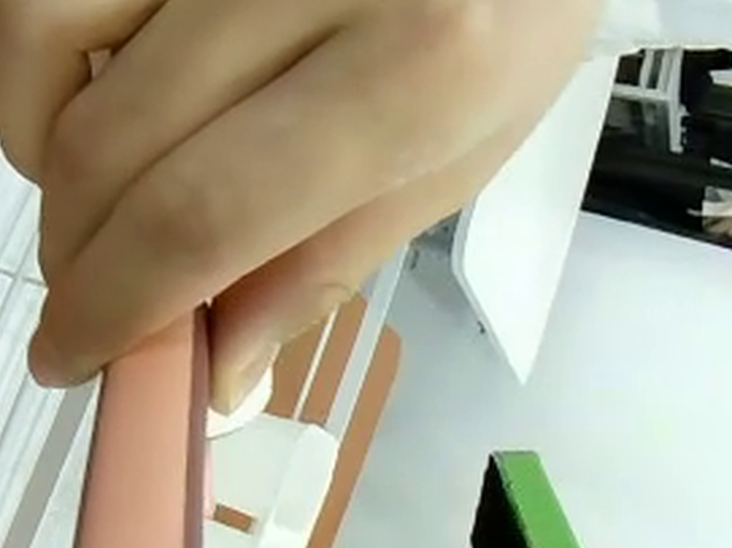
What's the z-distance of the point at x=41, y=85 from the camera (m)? 0.170
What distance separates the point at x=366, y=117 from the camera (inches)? 6.2
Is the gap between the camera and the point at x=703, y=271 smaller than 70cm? no
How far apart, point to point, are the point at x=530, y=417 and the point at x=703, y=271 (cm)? 42.3
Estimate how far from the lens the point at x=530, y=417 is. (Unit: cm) 175.2
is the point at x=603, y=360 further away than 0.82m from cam yes
